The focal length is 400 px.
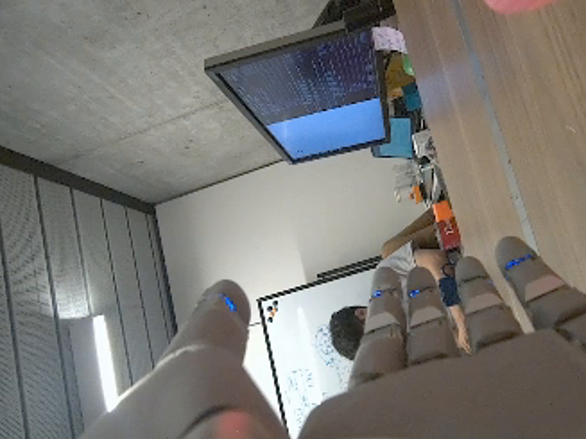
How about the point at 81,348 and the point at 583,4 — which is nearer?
the point at 583,4

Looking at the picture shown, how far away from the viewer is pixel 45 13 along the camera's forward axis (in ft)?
4.242

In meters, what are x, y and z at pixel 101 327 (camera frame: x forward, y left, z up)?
(1.871, 0.868, -0.462)

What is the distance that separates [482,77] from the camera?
12.27 inches

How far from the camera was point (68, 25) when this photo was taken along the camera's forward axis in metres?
1.351

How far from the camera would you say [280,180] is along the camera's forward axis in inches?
100.64

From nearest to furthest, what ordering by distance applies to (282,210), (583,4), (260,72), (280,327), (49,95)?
(583,4), (260,72), (49,95), (280,327), (282,210)

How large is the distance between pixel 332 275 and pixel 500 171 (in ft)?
5.930

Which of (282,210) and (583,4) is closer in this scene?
(583,4)

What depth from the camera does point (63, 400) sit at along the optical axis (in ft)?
5.591

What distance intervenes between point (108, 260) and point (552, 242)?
2.282 meters

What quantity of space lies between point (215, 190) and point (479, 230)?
2.337m

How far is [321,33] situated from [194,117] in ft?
4.021

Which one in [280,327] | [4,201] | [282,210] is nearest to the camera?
[4,201]

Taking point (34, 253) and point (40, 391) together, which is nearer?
point (40, 391)

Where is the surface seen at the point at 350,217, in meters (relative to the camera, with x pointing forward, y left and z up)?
(2.407, -0.359, 0.003)

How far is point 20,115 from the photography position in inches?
66.64

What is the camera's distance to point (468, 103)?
1.182 feet

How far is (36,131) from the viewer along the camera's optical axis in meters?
1.807

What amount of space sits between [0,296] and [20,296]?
8.0cm

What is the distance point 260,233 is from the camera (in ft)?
8.288

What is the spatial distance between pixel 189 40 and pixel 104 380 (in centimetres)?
136.1

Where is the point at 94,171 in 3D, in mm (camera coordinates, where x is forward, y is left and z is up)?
(2196, 1015, 216)
